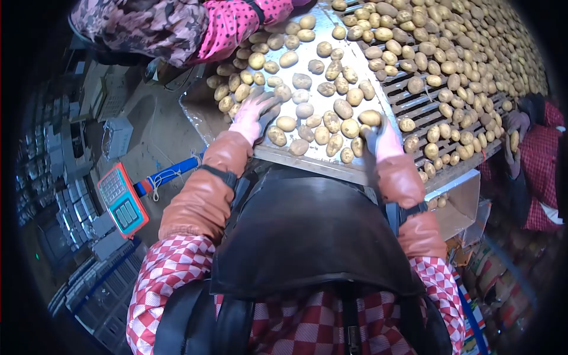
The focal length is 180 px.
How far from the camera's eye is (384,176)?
0.334 m

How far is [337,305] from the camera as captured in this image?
121 mm

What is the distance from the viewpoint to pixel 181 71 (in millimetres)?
1185

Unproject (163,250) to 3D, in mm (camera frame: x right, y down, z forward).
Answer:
(-179, 98, 182)

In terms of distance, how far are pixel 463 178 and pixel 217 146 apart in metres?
0.746

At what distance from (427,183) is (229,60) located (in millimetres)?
716

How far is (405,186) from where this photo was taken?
1.015 feet

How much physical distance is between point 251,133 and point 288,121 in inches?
4.37

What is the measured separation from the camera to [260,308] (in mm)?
119

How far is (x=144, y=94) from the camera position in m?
1.327

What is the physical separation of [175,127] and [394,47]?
1.708 meters

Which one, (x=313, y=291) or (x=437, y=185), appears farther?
(x=437, y=185)

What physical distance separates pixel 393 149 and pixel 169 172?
875mm

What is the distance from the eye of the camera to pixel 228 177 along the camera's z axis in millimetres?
373

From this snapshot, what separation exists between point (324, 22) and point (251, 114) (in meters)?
0.360

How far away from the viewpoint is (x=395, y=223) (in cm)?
31.2

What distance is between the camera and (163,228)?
24.1 cm

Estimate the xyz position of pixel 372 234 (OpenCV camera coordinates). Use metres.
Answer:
(0.093, 0.069, 0.202)

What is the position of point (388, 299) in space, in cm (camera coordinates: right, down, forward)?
(7.9, 10.4, 11.5)

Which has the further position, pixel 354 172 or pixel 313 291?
pixel 354 172
